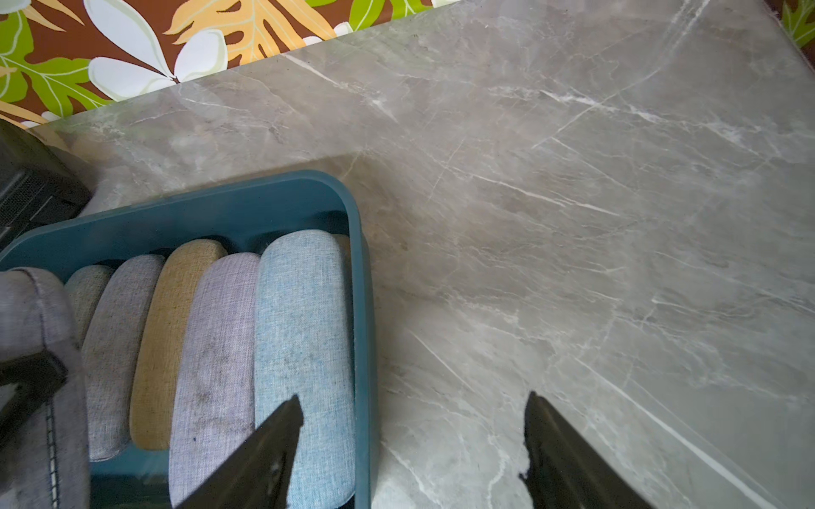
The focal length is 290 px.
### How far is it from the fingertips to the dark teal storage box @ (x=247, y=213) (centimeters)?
About 22.2 centimeters from the dark teal storage box @ (x=247, y=213).

